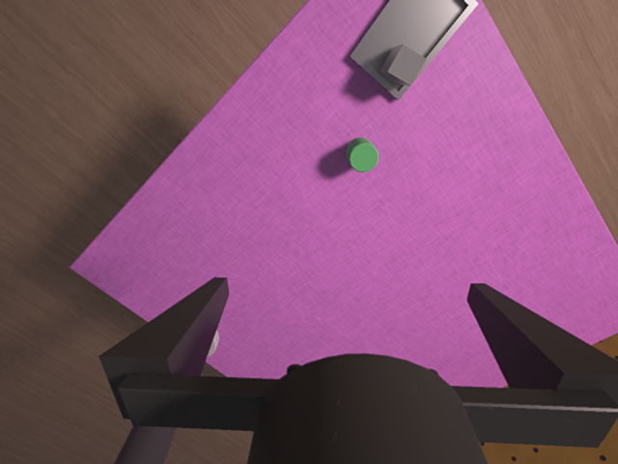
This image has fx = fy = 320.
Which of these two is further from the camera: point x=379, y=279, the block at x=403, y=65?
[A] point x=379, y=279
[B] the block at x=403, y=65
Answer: A
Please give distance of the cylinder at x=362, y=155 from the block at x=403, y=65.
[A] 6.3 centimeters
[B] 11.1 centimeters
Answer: B
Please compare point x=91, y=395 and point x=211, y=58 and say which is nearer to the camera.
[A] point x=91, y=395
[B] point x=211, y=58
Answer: B
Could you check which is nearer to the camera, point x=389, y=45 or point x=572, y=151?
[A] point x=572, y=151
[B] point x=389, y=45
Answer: B
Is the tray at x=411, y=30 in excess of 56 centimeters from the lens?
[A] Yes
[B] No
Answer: B
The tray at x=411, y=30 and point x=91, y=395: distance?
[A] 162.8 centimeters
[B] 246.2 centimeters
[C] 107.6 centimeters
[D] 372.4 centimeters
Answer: B
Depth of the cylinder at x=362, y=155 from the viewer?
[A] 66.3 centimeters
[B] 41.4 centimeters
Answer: B
